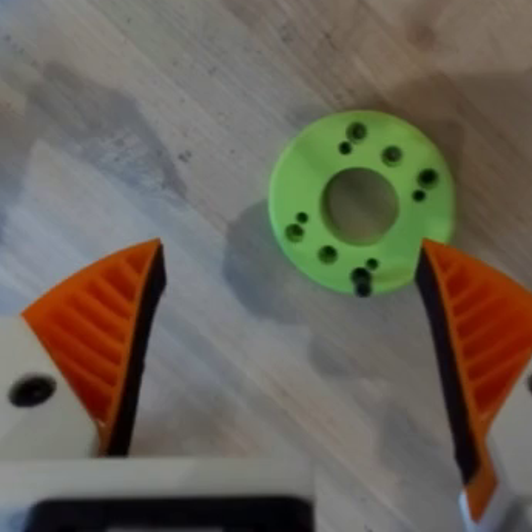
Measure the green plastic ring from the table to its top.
It's 0.8in tall.
